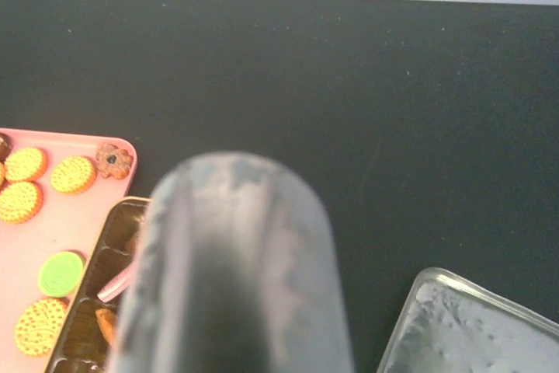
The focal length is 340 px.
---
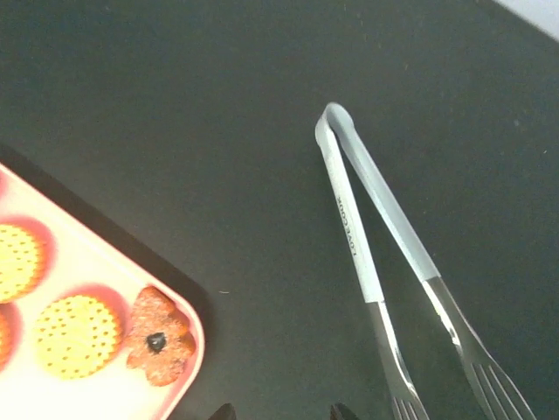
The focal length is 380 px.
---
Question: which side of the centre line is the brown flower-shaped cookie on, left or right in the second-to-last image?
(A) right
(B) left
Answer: B

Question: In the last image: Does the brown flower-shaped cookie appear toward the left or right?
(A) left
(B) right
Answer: A

